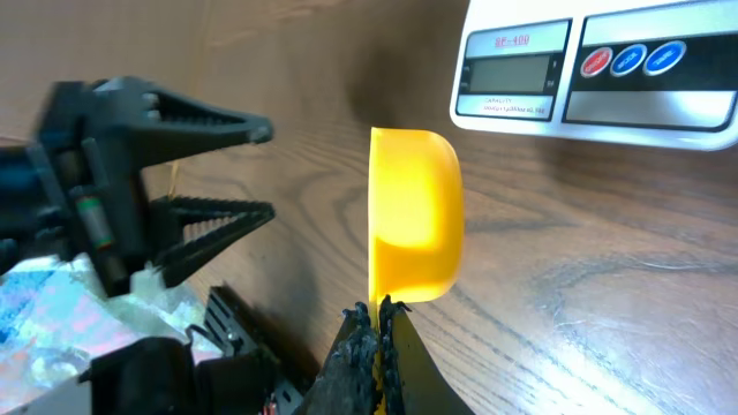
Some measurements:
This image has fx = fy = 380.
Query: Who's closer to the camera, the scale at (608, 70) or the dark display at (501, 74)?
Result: The scale
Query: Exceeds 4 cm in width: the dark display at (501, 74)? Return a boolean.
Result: False
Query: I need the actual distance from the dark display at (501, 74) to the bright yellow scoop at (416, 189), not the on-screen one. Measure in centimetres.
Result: 16.3 cm
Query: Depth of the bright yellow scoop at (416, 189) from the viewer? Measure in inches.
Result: 4.1 in
